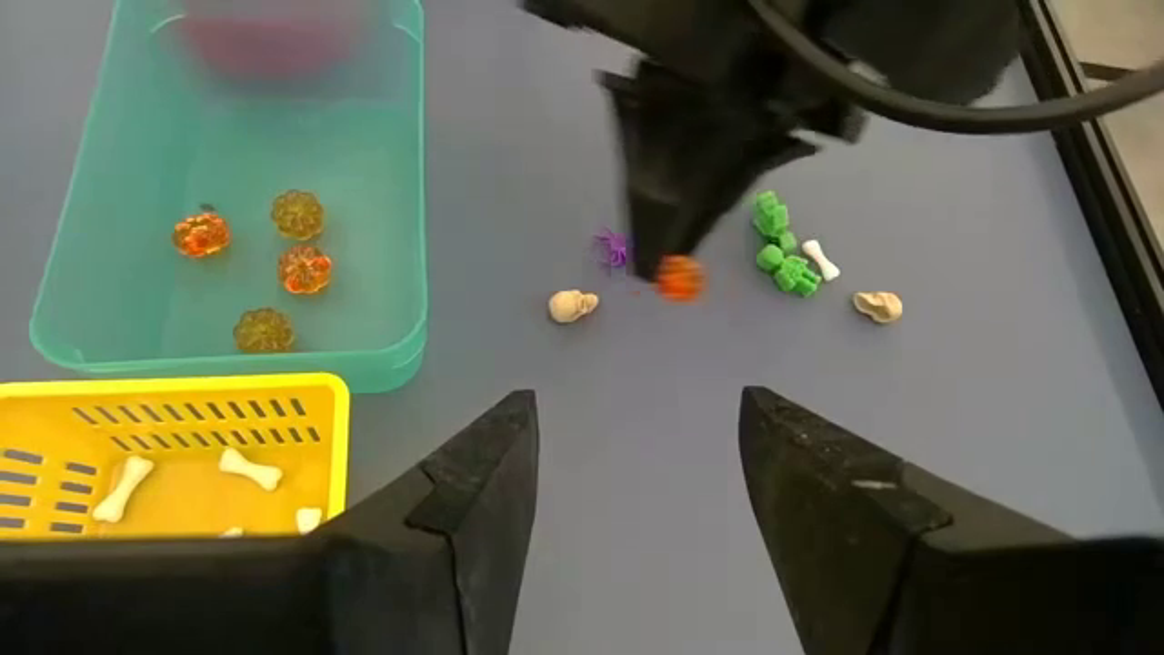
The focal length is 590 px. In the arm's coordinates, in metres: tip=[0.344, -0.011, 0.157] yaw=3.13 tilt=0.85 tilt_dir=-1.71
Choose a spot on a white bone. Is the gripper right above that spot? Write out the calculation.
White bone: at (822, 261)
Where the gripper would land: (550, 545)
Error right in the picture: about 0.144 m
Error up in the picture: about 0.149 m
Picture right, in the arm's axes = (cos(yaw), sin(yaw)) = (cos(3.13), sin(3.13)) = (-1.000, 0.012)
Picture up, in the arm's axes = (-sin(yaw), cos(yaw)) = (-0.012, -1.000)
Move = error right * picture right + error up * picture up = 0.144 * (-1.000, 0.012) + 0.149 * (-0.012, -1.000) = (-0.146, -0.147) m
Goal = tip + move = (0.344, -0.011) + (-0.146, -0.147) = (0.198, -0.158) m
Distance to move = sqrt((-0.146)^2 + (-0.147)^2) = 0.207 m
Lined up (within 0.02 m)? 0.207 >= 0.02, so no
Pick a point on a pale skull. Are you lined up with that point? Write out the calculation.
Pale skull: at (573, 304)
Where the gripper would land: (550, 545)
Error right in the picture: about 0.007 m
Error up in the picture: about 0.107 m
Picture right, in the arm's axes = (cos(yaw), sin(yaw)) = (cos(3.13), sin(3.13)) = (-1.000, 0.012)
Picture up, in the arm's axes = (-sin(yaw), cos(yaw)) = (-0.012, -1.000)
Move = error right * picture right + error up * picture up = 0.007 * (-1.000, 0.012) + 0.107 * (-0.012, -1.000) = (-0.008, -0.107) m
Goal = tip + move = (0.344, -0.011) + (-0.008, -0.107) = (0.336, -0.118) m
Distance to move = sqrt((-0.008)^2 + (-0.107)^2) = 0.107 m
Lined up (within 0.02 m)? 0.107 >= 0.02, so no
